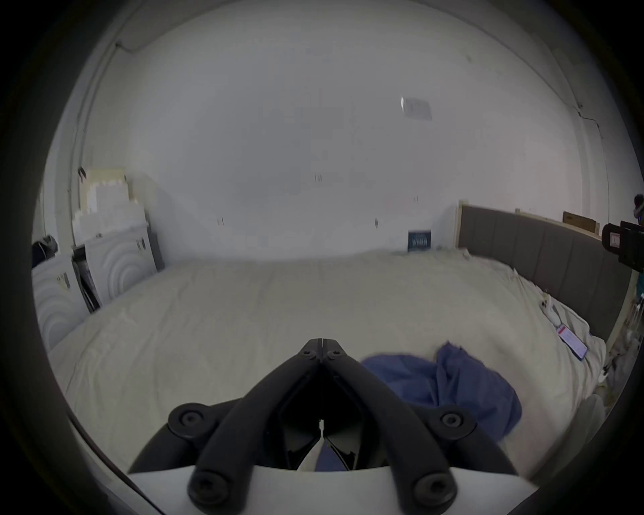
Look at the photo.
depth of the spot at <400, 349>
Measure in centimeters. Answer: 38.9 centimeters
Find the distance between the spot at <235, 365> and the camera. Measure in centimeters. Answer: 35.5 centimeters
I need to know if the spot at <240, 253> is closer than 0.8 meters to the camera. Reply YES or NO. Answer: NO
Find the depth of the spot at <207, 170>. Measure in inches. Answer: 38.8 inches
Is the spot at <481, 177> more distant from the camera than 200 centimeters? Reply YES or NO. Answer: NO
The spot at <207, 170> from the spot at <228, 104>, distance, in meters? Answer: 0.461 meters
